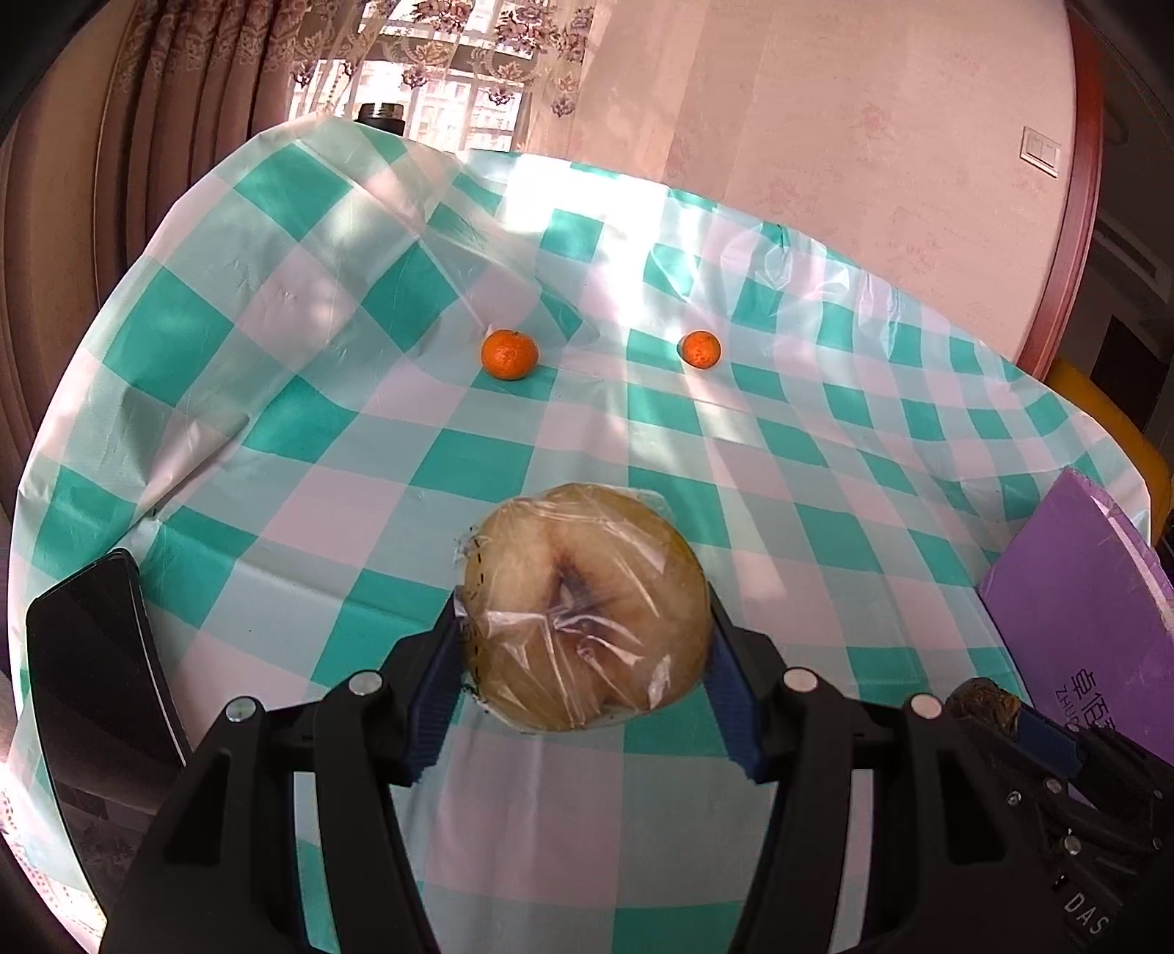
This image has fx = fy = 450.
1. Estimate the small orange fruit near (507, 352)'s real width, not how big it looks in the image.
That'd be about 42 mm.
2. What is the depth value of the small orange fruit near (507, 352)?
It's about 307 mm away.
